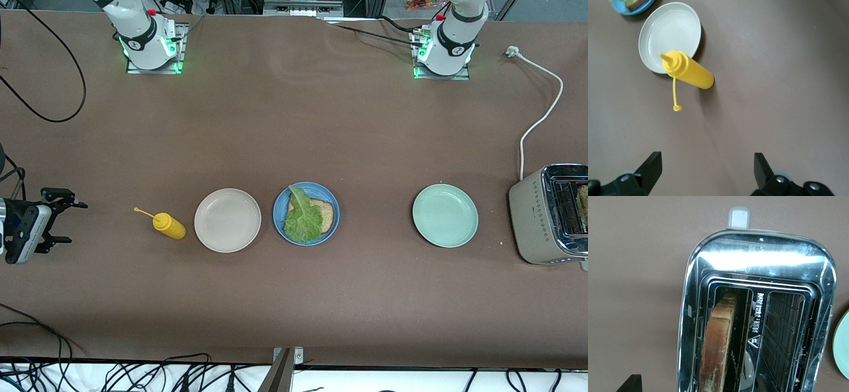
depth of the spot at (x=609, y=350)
0.392 metres
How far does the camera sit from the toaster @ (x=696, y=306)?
0.193 metres
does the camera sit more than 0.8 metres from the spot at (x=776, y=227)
no
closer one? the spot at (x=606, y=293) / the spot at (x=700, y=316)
the spot at (x=700, y=316)
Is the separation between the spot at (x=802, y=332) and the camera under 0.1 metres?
no
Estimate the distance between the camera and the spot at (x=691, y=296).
0.192 metres
